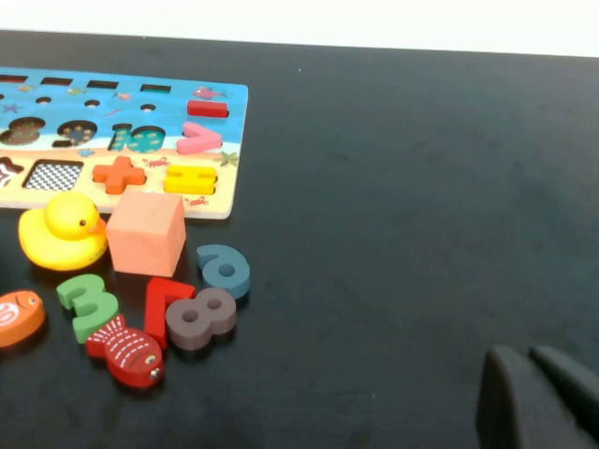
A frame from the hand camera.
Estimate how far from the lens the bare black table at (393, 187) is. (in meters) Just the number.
0.363

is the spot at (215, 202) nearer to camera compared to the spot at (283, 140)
Yes

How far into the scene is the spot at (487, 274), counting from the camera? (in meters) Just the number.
0.311

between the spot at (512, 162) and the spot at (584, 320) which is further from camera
spot at (512, 162)

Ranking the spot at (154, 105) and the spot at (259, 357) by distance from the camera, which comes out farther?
spot at (154, 105)

